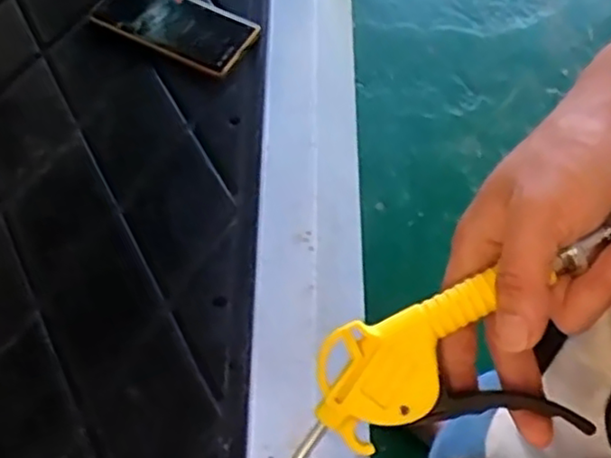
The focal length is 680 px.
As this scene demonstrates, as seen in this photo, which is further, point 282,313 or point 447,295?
point 282,313

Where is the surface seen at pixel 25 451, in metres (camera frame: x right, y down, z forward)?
(-0.199, 0.157, 0.487)

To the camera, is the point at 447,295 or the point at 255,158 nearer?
the point at 447,295

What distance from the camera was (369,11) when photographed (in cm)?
169.2

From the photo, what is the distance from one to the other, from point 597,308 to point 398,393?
0.337 ft

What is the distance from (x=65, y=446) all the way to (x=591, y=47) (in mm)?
1815

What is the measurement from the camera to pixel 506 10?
6.173 ft

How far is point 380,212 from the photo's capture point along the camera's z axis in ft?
4.97

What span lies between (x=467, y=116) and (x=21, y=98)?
1280 mm

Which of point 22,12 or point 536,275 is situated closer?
point 536,275

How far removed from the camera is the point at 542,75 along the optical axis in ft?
5.79

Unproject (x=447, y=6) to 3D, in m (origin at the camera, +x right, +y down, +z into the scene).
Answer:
(0.387, -0.607, 1.834)

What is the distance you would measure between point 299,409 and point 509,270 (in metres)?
0.28

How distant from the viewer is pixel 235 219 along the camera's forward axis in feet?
1.90

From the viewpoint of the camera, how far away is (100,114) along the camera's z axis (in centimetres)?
62.6

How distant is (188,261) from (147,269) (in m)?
0.03

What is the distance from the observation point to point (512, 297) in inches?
12.19

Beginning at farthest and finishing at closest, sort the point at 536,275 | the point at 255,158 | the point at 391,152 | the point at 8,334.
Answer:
the point at 391,152 → the point at 255,158 → the point at 8,334 → the point at 536,275

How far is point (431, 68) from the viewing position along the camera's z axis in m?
1.80

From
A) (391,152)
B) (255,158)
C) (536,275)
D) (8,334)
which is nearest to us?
(536,275)

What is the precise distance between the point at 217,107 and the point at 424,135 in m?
1.10

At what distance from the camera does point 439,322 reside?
32.9cm

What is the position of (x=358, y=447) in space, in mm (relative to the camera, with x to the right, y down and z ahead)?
(26, 105, 335)
